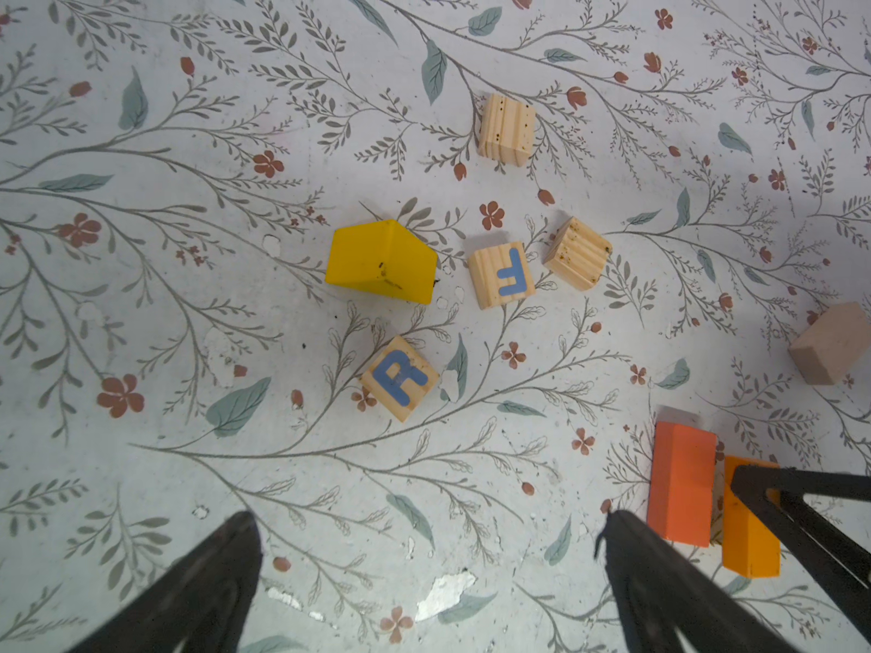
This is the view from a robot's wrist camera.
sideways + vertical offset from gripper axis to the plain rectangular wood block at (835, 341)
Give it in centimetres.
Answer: 27.4 centimeters to the right and 3.5 centimeters down
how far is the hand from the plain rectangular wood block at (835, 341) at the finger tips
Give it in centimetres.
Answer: 31.6 centimeters
